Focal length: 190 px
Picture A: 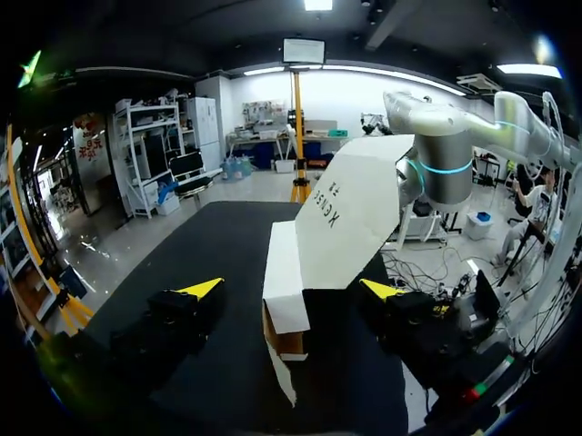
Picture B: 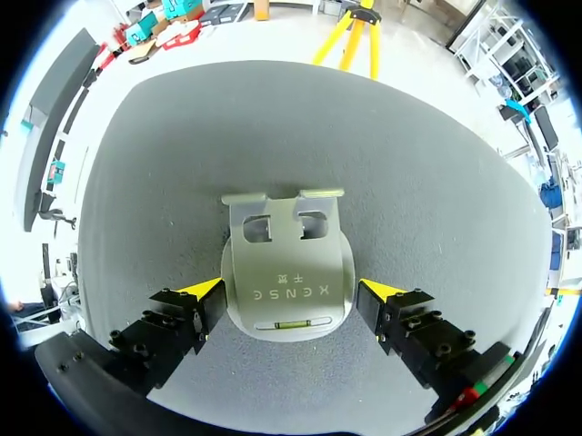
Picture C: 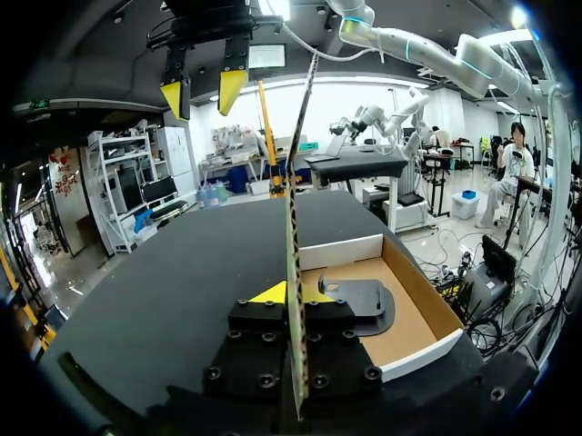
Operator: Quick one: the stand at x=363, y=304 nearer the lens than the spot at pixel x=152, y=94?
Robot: Yes.
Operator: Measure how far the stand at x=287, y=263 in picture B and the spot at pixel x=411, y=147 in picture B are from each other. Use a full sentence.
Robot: The spot at pixel x=411, y=147 in picture B lies at a distance from the stand at x=287, y=263 in picture B of about 0.13 m.
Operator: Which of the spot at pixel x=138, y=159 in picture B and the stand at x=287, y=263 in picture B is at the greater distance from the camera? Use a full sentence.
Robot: Between the spot at pixel x=138, y=159 in picture B and the stand at x=287, y=263 in picture B, the one lying at greater depth is the spot at pixel x=138, y=159 in picture B.
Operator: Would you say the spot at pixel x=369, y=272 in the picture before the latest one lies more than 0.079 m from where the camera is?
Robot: Yes.
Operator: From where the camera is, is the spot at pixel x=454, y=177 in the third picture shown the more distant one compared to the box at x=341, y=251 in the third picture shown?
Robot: Yes.
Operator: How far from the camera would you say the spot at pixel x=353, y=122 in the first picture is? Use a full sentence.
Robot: The distance from the camera to the spot at pixel x=353, y=122 in the first picture comes out to 4.07 m.
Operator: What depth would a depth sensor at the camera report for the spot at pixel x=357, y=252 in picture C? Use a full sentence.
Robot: From where the picture was taken, the spot at pixel x=357, y=252 in picture C is about 0.25 m away.
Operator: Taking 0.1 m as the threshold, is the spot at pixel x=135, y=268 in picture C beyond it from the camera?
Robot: Yes.
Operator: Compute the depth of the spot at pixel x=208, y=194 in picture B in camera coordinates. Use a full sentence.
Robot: In camera coordinates, the spot at pixel x=208, y=194 in picture B has a depth of 0.12 m.
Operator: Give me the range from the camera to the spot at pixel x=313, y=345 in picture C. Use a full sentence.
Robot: The distance from the camera to the spot at pixel x=313, y=345 in picture C comes out to 0.06 m.
